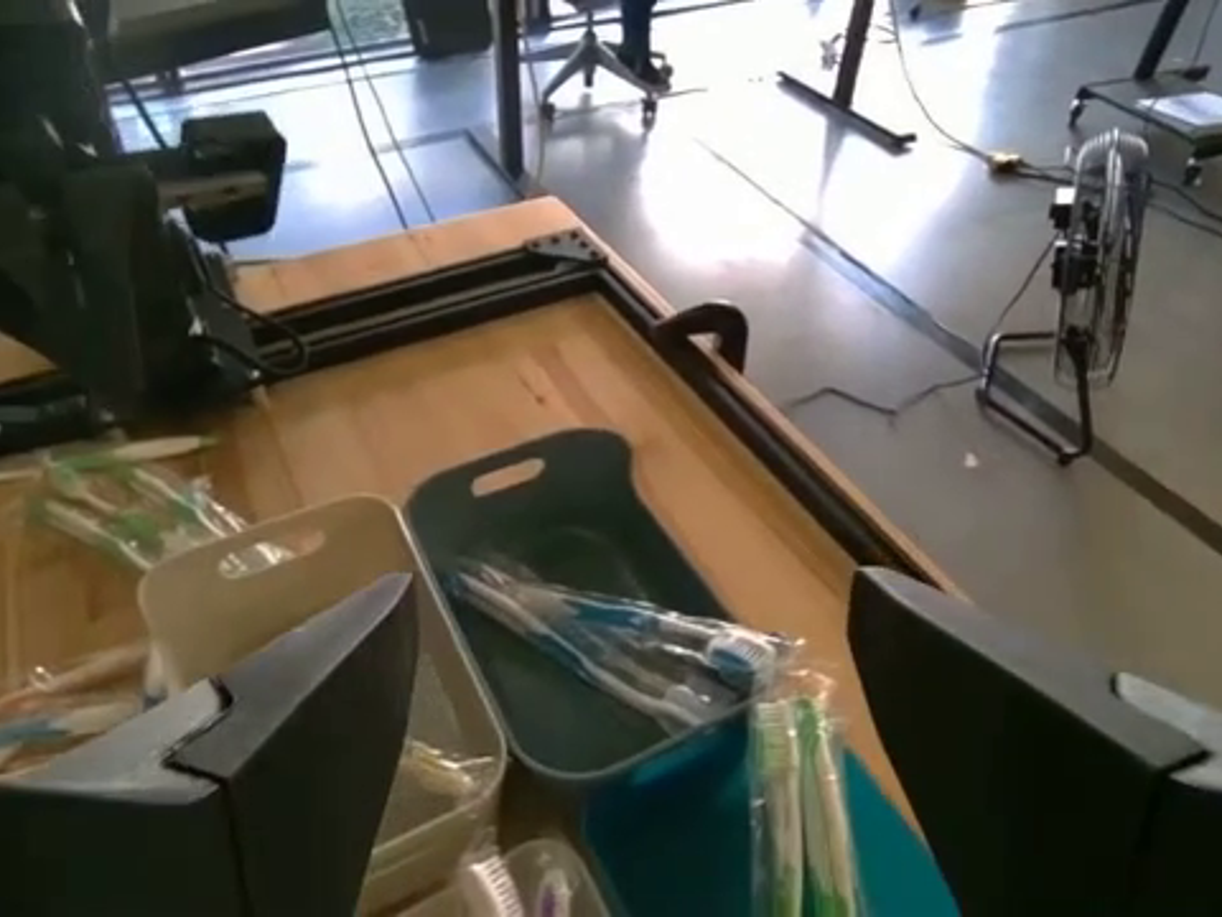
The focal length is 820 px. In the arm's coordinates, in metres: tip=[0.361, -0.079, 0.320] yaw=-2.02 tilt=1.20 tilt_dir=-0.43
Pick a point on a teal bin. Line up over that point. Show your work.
Teal bin: at (665, 818)
Going straight down, the gripper lands: below the picture
Gap right in the picture: about 0.019 m
Gap up in the picture: about 0.107 m
Picture right, in the arm's axes = (cos(yaw), sin(yaw)) = (cos(-2.02), sin(-2.02)) = (-0.434, -0.901)
Picture up, in the arm's axes = (-sin(yaw), cos(yaw)) = (0.901, -0.434)
Move = gap right * picture right + gap up * picture up = 0.019 * (-0.434, -0.901) + 0.107 * (0.901, -0.434) = (0.088, -0.064) m
Target = tip + move = (0.361, -0.079) + (0.088, -0.064) = (0.449, -0.143) m
Length of the move = sqrt(0.088^2 + (-0.064)^2) = 0.109 m
Lined up to begin with (within 0.02 m)? 0.109 >= 0.02, so no
